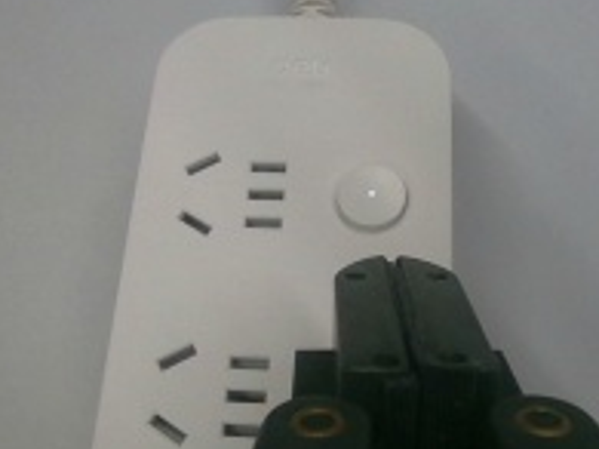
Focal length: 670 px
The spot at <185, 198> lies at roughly 0.144 meters from the camera.
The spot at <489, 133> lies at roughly 0.180 meters from the camera.
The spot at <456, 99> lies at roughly 0.185 meters from the camera.
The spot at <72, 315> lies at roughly 0.168 meters from the camera.
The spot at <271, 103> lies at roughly 0.151 meters from the camera.
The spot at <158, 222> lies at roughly 0.142 meters from the camera.
